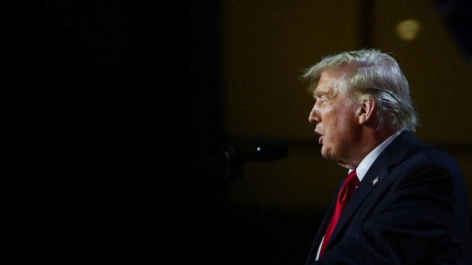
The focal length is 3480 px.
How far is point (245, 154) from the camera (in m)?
7.08
